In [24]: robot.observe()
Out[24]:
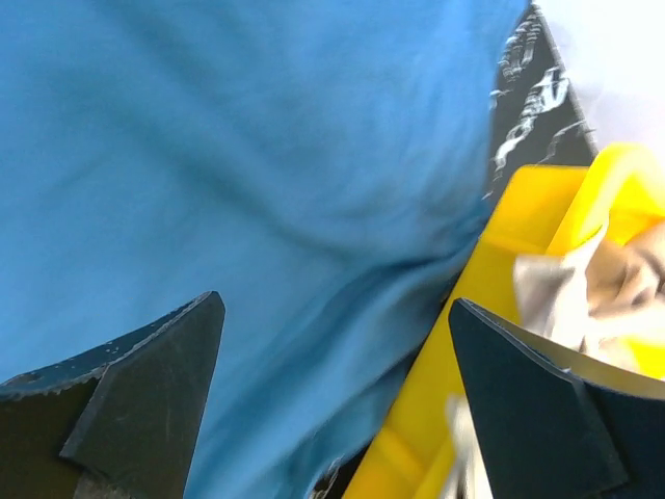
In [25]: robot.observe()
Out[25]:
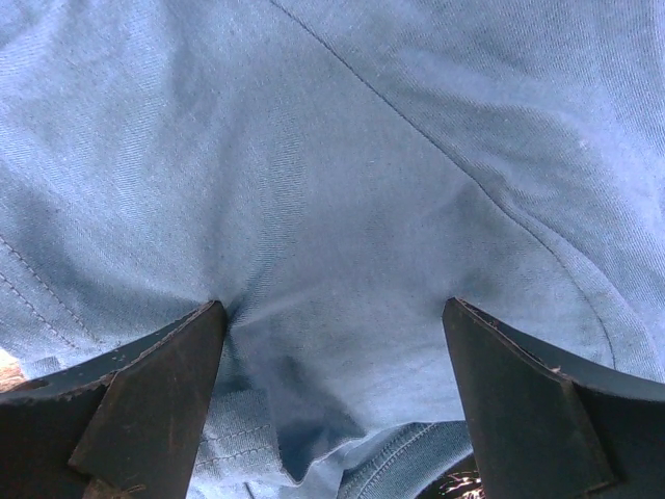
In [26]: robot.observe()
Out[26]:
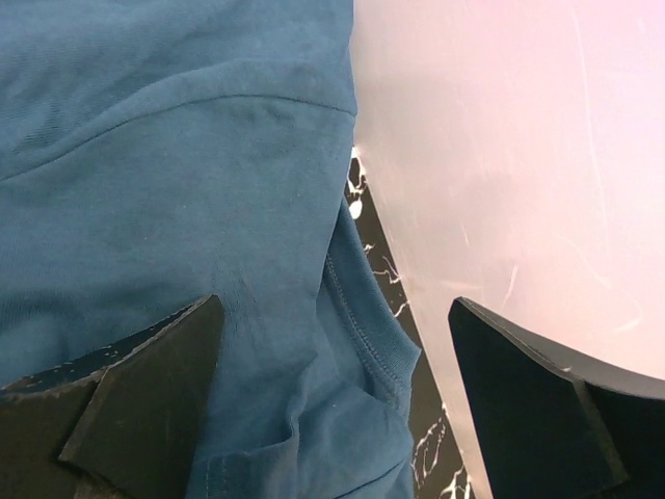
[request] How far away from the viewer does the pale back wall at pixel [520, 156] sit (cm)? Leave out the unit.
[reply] 18.6
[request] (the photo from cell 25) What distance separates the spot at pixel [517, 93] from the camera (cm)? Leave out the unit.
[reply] 12.0
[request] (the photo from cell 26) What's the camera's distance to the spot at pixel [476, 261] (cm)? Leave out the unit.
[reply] 21.9
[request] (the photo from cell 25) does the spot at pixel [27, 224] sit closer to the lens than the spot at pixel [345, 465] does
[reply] yep
